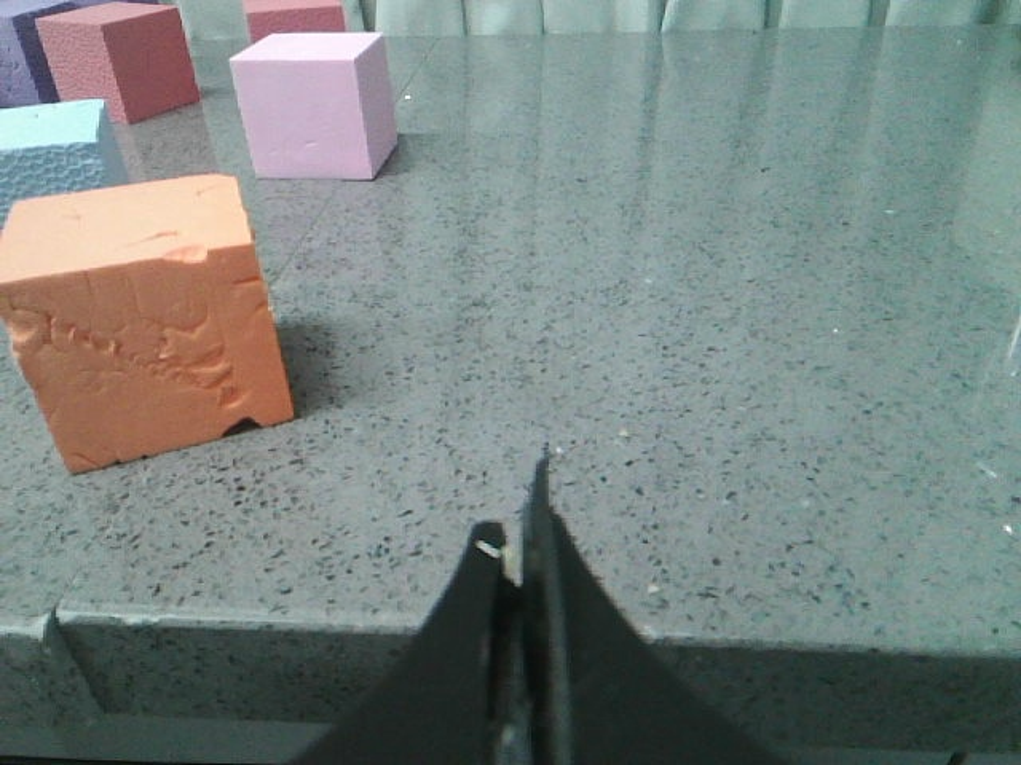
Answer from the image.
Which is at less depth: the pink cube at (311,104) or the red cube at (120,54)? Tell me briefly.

The pink cube, I think.

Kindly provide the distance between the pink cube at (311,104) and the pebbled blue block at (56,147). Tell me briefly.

It comes to 5 in.

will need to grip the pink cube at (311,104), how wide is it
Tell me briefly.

Somewhere near 3 in.

